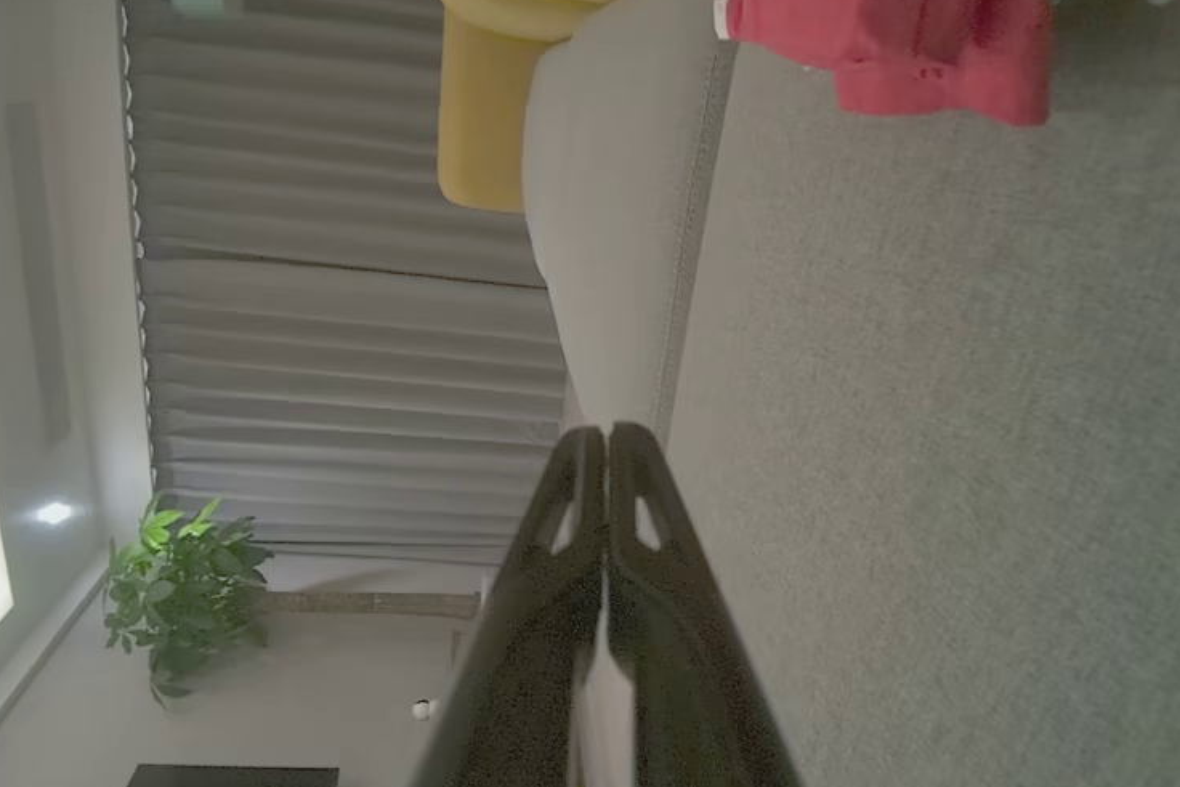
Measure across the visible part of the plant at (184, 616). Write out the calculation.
Actual size ~ 79.0 cm
Endpoints: (179, 696), (192, 516)
Size in the image = sqrt((192 - 179)**2 + (696 - 516)**2) = 180 px
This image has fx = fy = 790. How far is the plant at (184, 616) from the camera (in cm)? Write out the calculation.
Distance = focal length * actual size / size in the image = 790 * 79.0 / 180 = 346.7 cm
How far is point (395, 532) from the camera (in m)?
4.367
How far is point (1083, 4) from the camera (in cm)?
15.7
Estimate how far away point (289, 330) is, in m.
3.930
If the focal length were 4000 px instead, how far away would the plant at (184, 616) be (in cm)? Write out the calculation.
Distance = focal length * actual size / size in the image = 4000 * 79.0 / 180 = 1755.6 cm
